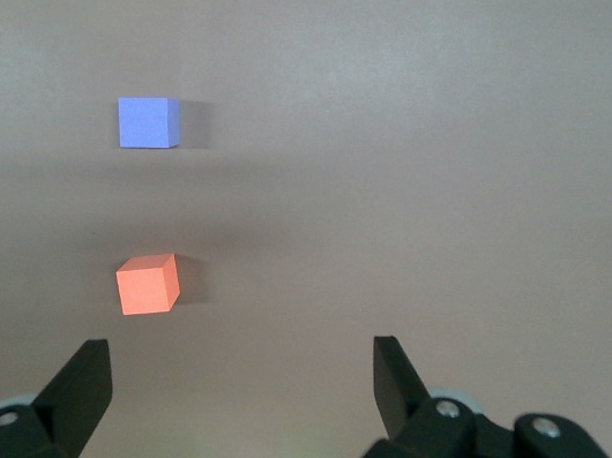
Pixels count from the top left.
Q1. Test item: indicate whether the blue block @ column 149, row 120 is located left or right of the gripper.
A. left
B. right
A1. A

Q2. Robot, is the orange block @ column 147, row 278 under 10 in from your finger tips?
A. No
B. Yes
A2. A

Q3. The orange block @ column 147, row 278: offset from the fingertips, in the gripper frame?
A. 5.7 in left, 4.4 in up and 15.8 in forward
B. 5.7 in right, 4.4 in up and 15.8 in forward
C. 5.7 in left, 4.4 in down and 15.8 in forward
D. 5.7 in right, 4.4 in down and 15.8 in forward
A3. C

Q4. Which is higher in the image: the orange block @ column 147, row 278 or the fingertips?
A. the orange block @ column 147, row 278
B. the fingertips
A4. A

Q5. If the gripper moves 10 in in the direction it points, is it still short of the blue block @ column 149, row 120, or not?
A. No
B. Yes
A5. B

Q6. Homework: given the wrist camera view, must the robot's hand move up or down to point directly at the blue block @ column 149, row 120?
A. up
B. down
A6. A

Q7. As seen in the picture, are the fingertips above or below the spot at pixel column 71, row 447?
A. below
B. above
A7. B

